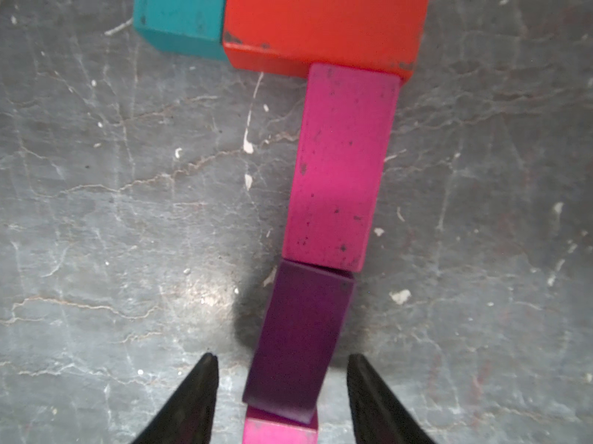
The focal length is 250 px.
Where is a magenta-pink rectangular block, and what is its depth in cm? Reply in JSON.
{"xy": [268, 429], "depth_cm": 10.0}
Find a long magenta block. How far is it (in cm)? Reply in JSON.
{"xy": [352, 97], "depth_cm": 7.7}
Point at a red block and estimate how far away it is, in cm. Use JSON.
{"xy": [280, 36], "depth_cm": 7.5}
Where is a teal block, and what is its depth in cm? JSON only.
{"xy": [179, 25], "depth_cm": 7.7}
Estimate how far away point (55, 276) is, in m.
0.112
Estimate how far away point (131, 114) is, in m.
0.098
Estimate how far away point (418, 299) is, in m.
0.102
